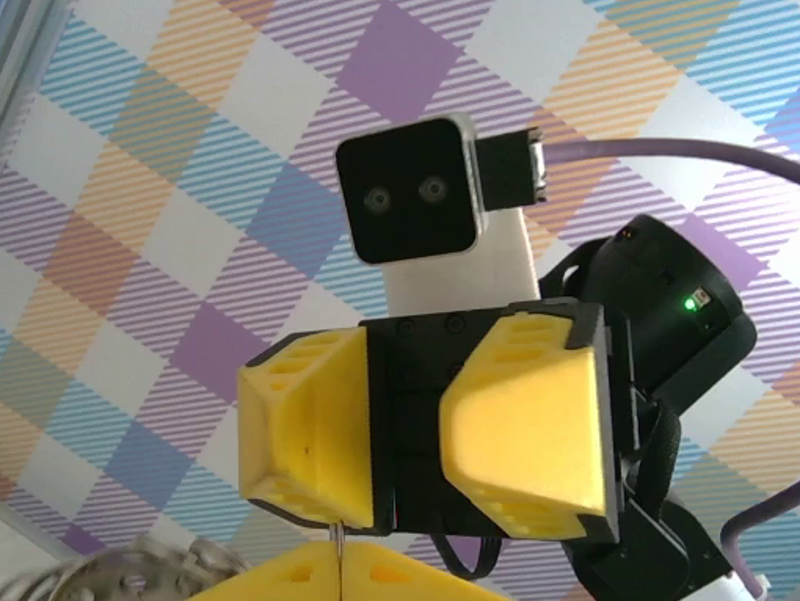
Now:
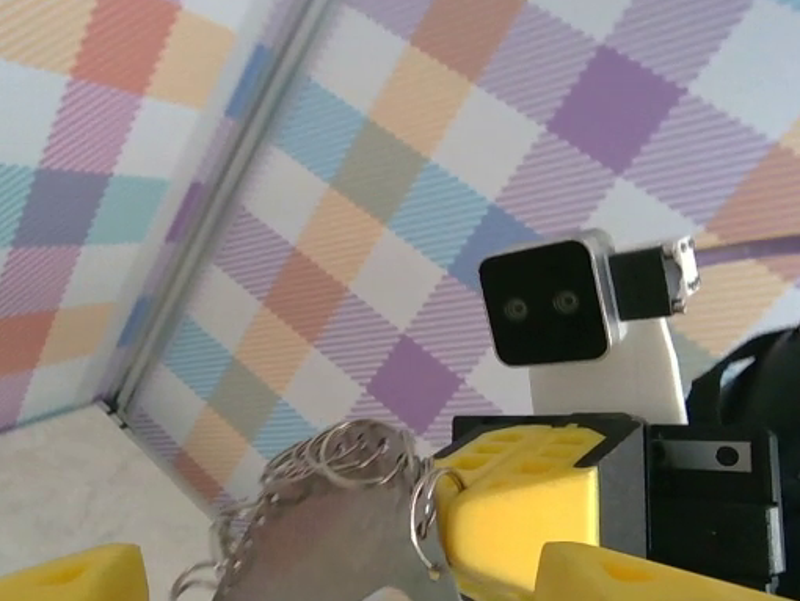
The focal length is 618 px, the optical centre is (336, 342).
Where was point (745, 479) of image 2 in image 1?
moved
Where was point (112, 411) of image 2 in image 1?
out of view
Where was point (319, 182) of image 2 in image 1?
[95, 136]
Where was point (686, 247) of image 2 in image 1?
moved
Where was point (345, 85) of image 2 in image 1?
[116, 24]
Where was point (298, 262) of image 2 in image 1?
[79, 227]
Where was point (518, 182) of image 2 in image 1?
[310, 139]
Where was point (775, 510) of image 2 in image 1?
moved
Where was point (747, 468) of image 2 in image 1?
moved
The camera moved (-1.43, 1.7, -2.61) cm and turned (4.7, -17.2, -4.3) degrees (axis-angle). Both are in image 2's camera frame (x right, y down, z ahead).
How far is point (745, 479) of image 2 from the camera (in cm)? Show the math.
Same point in image 1: it moved, so can't triangulate
Depth ≈ 17.7 cm
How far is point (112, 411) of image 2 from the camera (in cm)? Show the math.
Same point in image 1: out of view, so can't triangulate
Depth ≈ 90.7 cm
